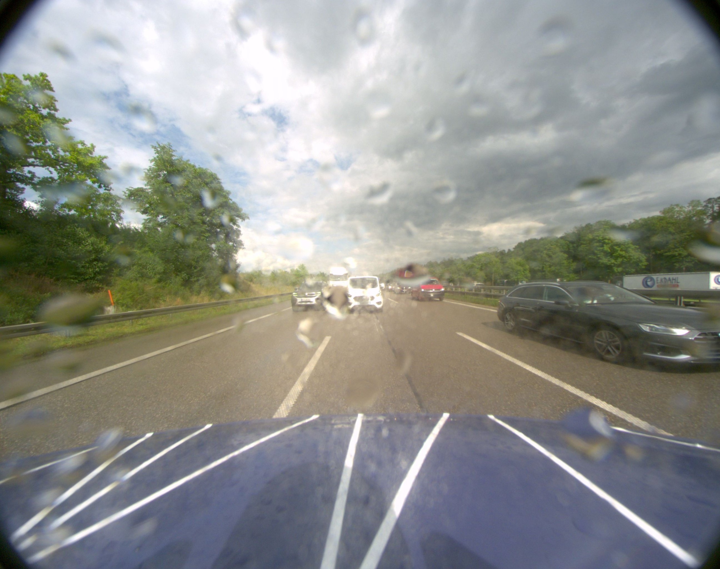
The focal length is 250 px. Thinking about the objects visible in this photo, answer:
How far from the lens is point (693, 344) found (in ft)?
12.9

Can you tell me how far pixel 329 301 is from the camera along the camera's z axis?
710 inches

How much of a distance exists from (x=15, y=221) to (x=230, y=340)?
1317cm

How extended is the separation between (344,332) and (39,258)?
1390 cm

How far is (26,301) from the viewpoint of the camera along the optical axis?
9.05 m

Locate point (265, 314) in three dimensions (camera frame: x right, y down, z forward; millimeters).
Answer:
(-5581, 1580, 14685)

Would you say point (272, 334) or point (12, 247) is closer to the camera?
point (272, 334)

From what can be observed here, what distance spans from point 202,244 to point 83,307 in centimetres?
978

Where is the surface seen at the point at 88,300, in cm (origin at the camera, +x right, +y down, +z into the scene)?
(-1255, 61, 1162)

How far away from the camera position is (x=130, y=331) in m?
9.28

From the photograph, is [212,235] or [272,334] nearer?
[272,334]

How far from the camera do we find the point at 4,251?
10.1 m

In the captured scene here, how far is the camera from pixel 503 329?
25.1ft

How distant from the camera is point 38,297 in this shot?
362 inches

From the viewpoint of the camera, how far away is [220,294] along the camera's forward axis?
70.0 ft

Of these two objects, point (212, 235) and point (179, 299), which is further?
point (212, 235)

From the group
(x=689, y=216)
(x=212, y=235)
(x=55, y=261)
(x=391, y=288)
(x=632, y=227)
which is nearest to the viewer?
(x=55, y=261)

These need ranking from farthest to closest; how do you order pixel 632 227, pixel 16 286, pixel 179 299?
pixel 632 227 → pixel 179 299 → pixel 16 286

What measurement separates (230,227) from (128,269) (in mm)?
12428

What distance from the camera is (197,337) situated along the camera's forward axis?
28.1 feet

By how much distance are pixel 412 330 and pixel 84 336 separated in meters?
10.7

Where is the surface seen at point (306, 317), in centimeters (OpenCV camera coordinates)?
(-278, 154, 1278)

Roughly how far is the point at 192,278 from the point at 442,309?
713 inches
